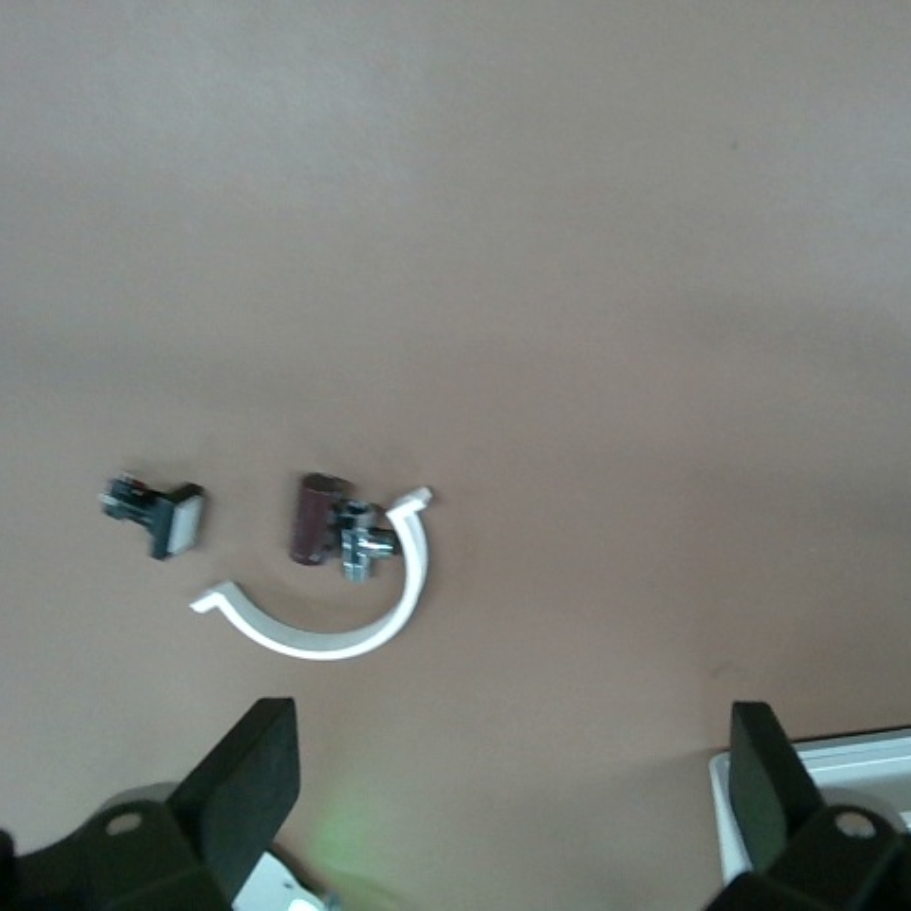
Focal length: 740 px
Depth to the small black clip at (160, 513), please. Report lengths in cm. Just the number. Answer: 50.9
Camera view: the small black clip at (160, 513) left or right of the gripper? Answer: left
